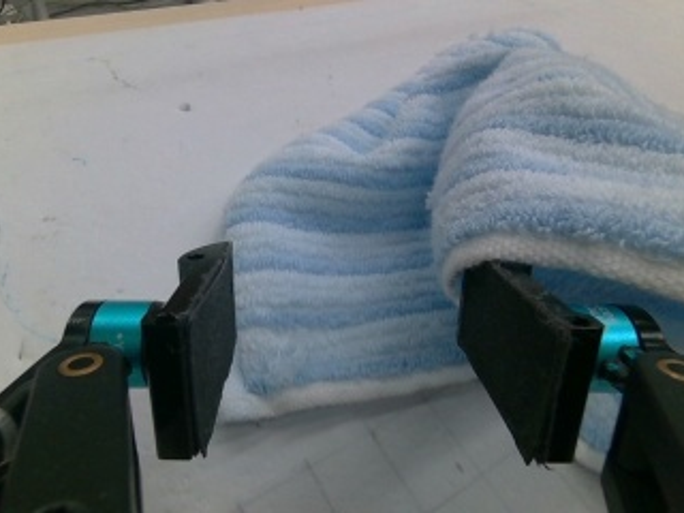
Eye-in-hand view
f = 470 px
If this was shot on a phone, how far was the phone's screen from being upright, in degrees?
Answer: 47 degrees
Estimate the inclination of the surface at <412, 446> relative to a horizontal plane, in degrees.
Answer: 0 degrees
